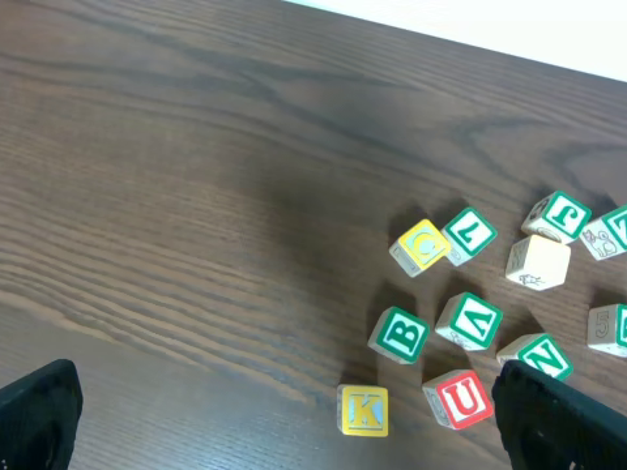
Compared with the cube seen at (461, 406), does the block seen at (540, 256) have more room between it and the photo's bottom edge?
Yes.

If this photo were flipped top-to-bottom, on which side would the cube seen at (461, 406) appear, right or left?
Right.

